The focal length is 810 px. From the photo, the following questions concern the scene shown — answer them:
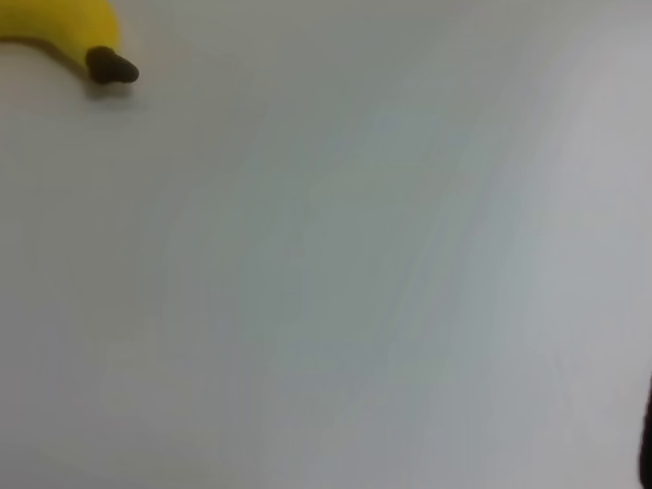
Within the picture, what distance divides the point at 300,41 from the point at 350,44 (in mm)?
34

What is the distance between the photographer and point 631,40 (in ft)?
1.765

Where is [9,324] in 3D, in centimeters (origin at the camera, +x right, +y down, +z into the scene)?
(-16.0, 4.0, 42.4)

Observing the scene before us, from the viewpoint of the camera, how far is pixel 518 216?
0.455 metres

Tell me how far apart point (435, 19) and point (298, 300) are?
0.786 feet

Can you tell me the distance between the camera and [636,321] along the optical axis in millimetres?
414

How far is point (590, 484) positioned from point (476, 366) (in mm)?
75

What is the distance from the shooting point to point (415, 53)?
53.5cm

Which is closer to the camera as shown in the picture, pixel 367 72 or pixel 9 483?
pixel 9 483

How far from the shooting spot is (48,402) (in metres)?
0.398

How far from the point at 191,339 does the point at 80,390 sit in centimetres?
5.7

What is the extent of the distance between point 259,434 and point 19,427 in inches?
4.41

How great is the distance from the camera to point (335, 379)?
0.400 metres

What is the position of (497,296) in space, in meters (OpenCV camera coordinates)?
(0.091, 0.027, 0.425)

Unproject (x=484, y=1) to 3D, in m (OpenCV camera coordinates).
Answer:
(0.110, -0.168, 0.564)

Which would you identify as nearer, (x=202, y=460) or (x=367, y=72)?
(x=202, y=460)

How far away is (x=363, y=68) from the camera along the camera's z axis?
0.528 meters

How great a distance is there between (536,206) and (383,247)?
9.2 cm

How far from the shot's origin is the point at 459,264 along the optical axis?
43.8 centimetres

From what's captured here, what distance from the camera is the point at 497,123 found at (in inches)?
19.57
